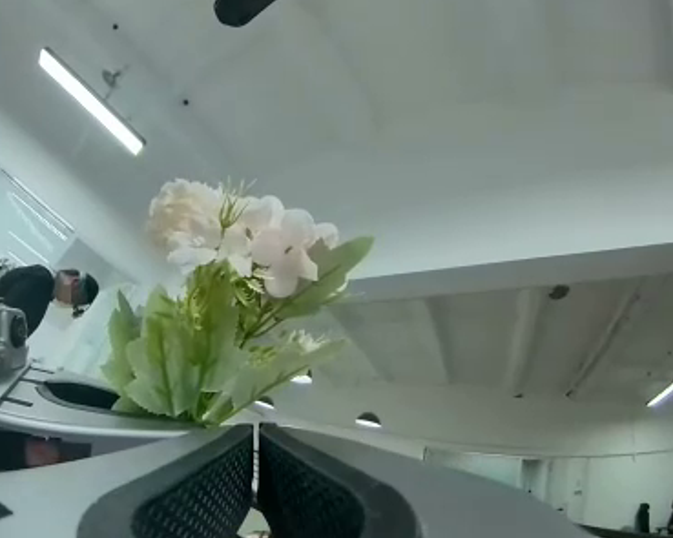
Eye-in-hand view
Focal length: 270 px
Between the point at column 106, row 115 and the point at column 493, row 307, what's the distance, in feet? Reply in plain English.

Close to 14.6 ft.

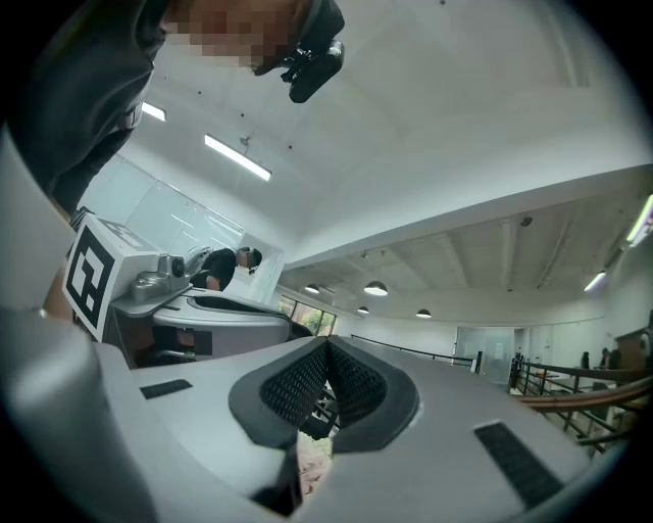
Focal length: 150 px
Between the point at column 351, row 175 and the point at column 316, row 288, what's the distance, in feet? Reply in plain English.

Close to 11.4 ft.

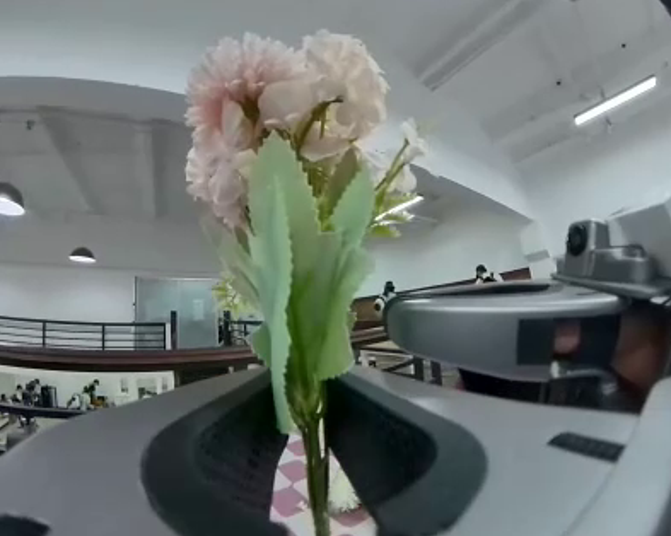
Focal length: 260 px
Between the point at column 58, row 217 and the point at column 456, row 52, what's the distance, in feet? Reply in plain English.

Close to 21.8 ft.

